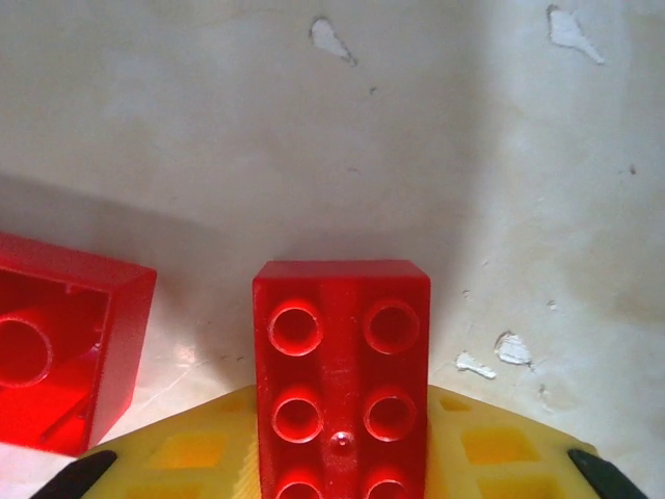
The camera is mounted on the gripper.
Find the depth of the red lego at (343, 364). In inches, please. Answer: 2.8in.
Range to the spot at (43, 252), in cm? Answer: It's 7.8cm away.
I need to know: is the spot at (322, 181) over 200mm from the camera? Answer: no
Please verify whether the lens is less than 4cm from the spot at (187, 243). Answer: no
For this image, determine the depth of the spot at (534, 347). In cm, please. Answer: Roughly 9.7cm.
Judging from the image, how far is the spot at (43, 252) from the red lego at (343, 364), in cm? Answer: Around 6.1cm.
